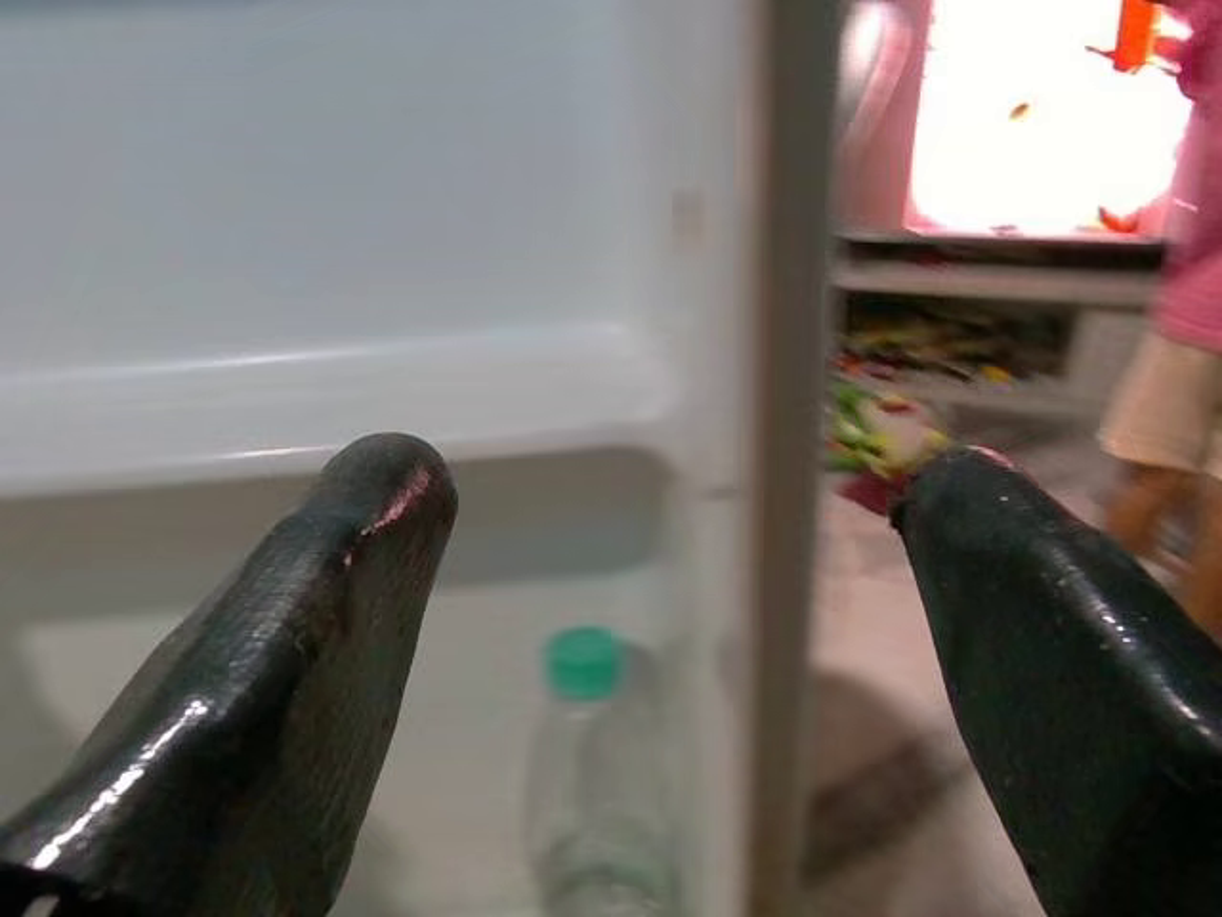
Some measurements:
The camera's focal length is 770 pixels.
Which is safer from a crop that removes the bottom part of the photo, the teal cap at (583, 654) or the bottle at (600, 841)?
Options: the teal cap | the bottle
the teal cap
With a gradient filter shading the upper part of the frame, which of the teal cap at (583, 654) or the bottle at (600, 841) receives heavier shading?
Options: the bottle | the teal cap
the teal cap
